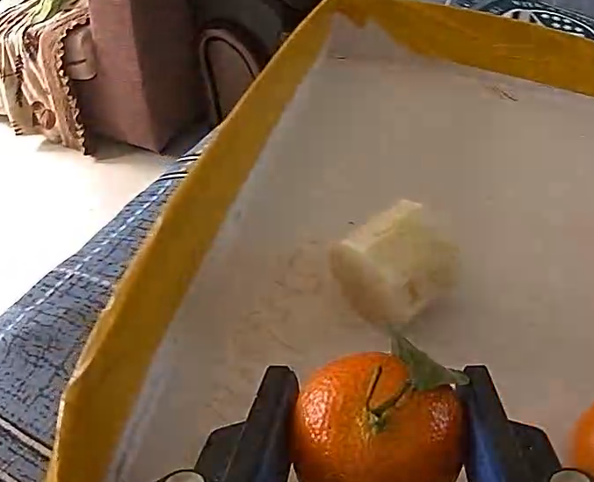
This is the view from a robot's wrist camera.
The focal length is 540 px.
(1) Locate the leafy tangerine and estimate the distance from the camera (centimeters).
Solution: (376, 440), 9.5 cm
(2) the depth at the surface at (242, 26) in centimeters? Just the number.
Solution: 125.1
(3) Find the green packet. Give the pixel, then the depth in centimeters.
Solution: Not in the image.
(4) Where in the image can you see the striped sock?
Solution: No striped sock visible.
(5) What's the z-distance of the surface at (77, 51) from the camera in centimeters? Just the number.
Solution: 135.4
